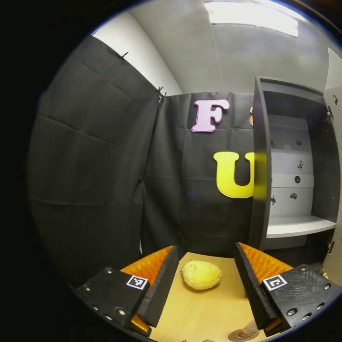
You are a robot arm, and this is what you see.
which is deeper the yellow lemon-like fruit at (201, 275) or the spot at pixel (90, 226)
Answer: Probably the spot at pixel (90, 226).
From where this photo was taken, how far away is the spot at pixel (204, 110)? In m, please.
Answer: The spot at pixel (204, 110) sits about 1.086 m away.
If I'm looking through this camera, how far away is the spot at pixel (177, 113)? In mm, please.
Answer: I'd estimate 1202 mm.
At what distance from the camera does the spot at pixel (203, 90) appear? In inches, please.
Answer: Its depth is about 101.6 in.
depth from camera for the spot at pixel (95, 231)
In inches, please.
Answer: 29.8 in.
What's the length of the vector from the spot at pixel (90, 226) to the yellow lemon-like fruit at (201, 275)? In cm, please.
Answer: Around 65.8 cm.
